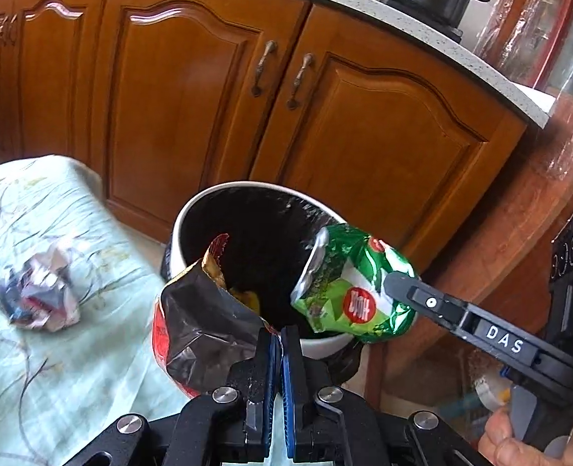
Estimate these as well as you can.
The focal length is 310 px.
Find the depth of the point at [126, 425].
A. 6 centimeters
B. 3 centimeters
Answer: A
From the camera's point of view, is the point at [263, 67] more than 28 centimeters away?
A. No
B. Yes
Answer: B
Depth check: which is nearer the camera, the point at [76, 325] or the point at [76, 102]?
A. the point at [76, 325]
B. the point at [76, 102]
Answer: A
